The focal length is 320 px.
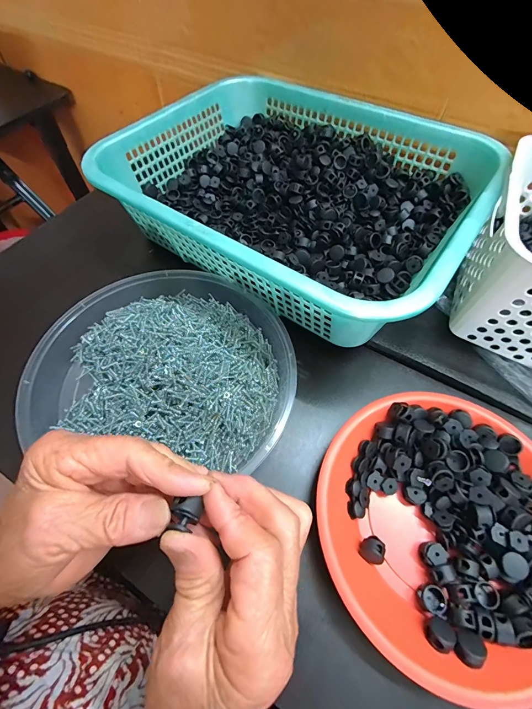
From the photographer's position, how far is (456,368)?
315 mm

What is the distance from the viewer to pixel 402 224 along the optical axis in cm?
36.0

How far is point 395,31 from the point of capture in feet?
1.14

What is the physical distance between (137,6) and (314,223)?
68.6 cm

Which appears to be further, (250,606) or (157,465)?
(157,465)

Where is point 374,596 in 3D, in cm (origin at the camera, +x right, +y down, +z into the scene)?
(7.9, 17.6, 22.9)

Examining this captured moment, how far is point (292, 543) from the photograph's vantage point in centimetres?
15.7

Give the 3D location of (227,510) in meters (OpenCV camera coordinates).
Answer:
(-0.019, 0.078, 0.159)

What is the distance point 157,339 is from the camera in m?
0.30

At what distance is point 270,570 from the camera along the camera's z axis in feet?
0.47

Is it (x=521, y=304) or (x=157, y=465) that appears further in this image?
(x=521, y=304)

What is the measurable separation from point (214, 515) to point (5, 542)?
9.4 centimetres

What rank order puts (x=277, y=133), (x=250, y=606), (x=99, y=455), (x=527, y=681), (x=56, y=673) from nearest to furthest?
(x=250, y=606)
(x=99, y=455)
(x=527, y=681)
(x=56, y=673)
(x=277, y=133)

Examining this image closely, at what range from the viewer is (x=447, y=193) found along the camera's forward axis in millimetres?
347

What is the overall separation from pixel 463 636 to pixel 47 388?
37.7cm

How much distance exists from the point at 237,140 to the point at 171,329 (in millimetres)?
318

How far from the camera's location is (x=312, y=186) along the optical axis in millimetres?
385

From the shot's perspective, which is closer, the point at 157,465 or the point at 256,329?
the point at 157,465

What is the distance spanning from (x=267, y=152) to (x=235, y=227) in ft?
0.40

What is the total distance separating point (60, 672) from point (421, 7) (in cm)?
67.5

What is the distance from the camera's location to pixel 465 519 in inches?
9.76

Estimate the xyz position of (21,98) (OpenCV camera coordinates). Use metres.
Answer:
(-0.485, -0.508, 0.625)

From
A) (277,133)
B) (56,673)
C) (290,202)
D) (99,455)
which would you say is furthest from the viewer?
(277,133)
